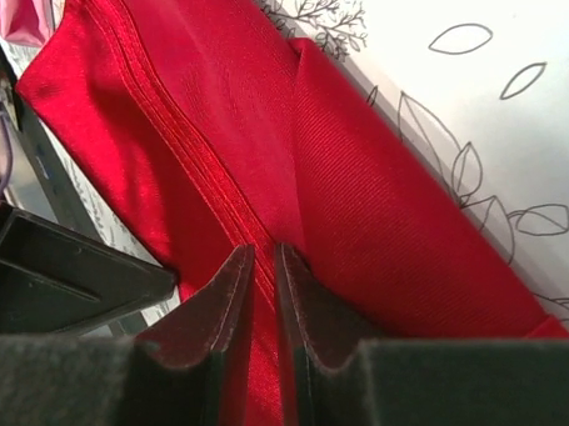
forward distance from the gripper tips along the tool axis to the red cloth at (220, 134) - 3 cm
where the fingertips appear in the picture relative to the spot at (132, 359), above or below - above
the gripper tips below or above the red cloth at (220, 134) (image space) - below
